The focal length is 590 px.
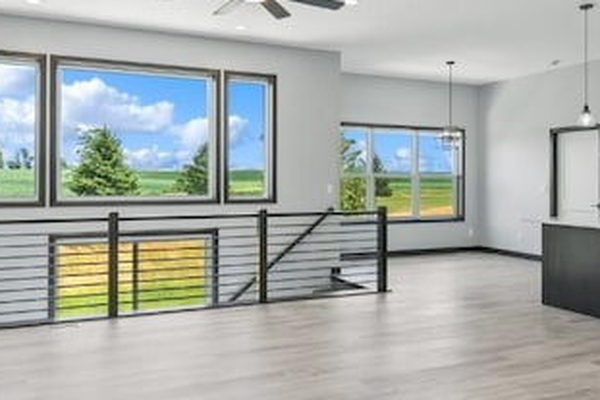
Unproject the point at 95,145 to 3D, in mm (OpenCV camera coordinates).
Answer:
(-2502, -672, 7302)

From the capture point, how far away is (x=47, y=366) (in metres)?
4.36

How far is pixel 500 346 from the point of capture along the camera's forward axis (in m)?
4.76

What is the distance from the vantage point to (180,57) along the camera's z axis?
7.48m

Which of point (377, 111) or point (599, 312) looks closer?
point (599, 312)

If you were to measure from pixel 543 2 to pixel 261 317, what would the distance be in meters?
4.25

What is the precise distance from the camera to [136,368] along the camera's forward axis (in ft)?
14.1

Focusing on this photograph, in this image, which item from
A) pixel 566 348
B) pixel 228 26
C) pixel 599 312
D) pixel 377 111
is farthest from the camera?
pixel 377 111

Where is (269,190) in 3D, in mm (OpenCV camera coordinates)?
(-414, -141, 8050)

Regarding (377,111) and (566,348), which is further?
(377,111)

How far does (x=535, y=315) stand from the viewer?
5833 mm

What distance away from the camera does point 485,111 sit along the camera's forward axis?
11036 mm

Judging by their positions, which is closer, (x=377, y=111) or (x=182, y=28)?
(x=182, y=28)

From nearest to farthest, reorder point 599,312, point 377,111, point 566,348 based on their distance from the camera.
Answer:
point 566,348 < point 599,312 < point 377,111

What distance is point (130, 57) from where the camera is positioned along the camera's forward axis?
7.21 m

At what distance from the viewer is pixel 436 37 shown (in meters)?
7.47

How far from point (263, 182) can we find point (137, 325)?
310 cm

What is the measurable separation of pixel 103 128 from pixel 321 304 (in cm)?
347

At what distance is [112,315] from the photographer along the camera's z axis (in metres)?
5.73

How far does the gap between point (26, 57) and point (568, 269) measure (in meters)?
6.41

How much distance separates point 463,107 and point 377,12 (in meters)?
5.24

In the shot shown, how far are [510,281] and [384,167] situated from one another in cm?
337

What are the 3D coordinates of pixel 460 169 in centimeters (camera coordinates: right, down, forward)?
(304, -60, 1114)
